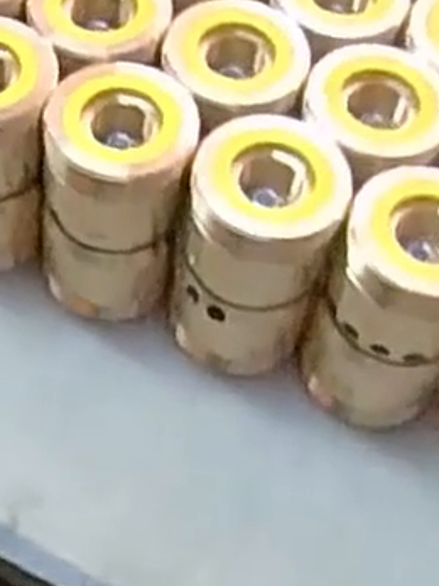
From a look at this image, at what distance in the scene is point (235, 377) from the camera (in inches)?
13.37

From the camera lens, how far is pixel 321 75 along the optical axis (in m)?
0.31

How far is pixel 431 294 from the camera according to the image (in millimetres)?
281

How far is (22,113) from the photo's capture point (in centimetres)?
29.5

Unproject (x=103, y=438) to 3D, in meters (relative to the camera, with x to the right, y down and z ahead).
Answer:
(-0.033, 0.041, 0.320)

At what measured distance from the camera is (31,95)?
29.8 centimetres

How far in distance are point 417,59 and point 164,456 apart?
5.27 inches

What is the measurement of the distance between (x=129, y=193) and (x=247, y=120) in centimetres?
3.8

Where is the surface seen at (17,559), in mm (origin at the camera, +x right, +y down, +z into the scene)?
(-54, 72, 304)

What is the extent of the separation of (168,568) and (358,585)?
0.05 meters

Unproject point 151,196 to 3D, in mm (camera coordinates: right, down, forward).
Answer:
(-18, -25, 295)

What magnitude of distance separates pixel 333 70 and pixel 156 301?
8.7cm

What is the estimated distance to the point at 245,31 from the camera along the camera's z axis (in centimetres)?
32.2

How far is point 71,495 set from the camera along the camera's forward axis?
30.9 centimetres

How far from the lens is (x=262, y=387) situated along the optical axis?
0.34m

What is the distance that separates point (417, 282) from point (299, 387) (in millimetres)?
67

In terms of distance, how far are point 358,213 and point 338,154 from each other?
20mm

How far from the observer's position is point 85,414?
0.32m
